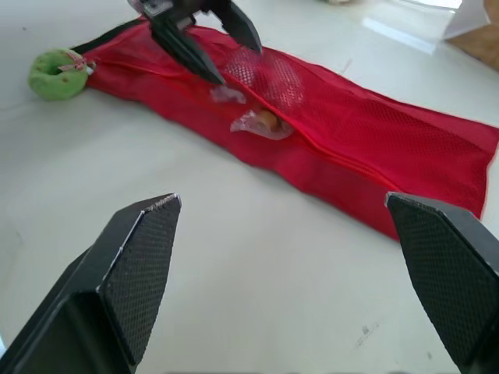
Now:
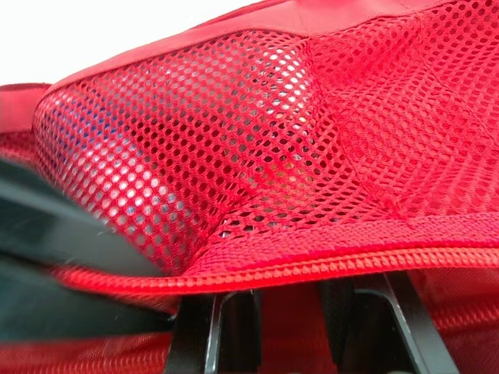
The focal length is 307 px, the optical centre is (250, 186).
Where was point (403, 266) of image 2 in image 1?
[302, 133]
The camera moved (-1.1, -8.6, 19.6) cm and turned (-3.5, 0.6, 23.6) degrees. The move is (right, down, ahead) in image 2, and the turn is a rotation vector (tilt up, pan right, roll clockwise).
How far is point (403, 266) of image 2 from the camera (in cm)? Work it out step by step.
In image 1: (302, 133)
Lens distortion: small
Corrected for the turn = (302, 133) rotated by (3.5, -0.6, -23.6) degrees = (270, 98)
Shift in y = 98 - 266 = -168 px
Pixels from centre = 98 - 186 = -88 px
Depth = (focal length * move down - pixels from centre * move ahead) / shift = (307 * (-8.6) - (-88) * 19.6) / (-168) = (-2640.2 - (-1724.8)) / (-168) = -915.4 / (-168) = 5.4 cm
